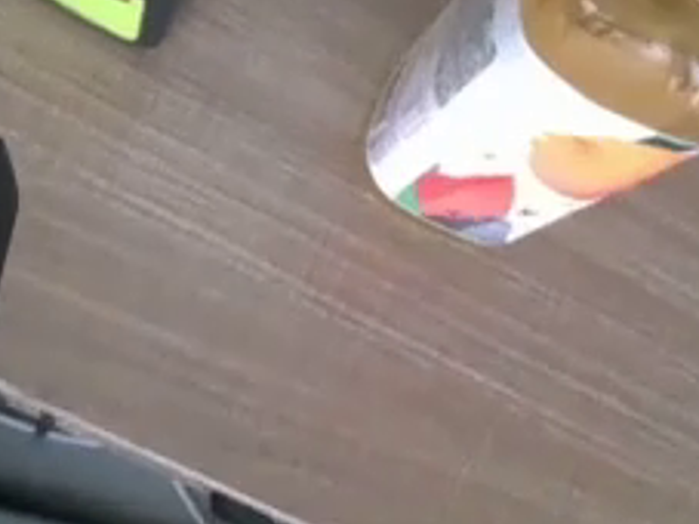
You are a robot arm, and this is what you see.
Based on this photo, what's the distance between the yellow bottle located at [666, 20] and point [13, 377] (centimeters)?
20.2
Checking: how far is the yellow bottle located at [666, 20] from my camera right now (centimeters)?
17.7
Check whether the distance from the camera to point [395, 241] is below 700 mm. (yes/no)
Yes.
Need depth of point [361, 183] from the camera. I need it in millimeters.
325
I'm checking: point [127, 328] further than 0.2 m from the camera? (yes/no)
Yes.
